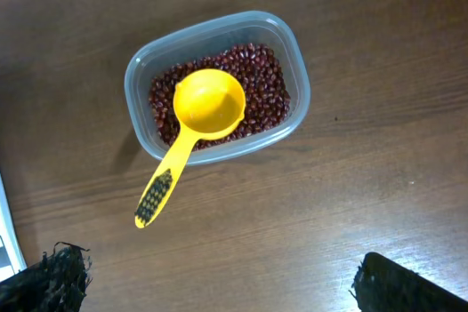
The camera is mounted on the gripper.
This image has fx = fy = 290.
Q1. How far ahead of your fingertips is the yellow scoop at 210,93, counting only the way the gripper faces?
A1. The approach-axis offset between the TCP and the yellow scoop at 210,93 is 20.3 cm.

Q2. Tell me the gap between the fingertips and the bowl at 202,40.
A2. Distance from the claw tips to the bowl at 202,40 is estimated at 22.9 cm.

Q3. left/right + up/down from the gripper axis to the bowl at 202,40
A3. To line the gripper up with the bowl at 202,40 in its own frame, it should move 2.2 cm left and 6.1 cm up.

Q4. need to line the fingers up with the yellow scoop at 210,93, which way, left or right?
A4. With respect to the fingers, the yellow scoop at 210,93 is located on the left.

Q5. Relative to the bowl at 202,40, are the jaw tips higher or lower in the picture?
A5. The jaw tips are lower in the picture.

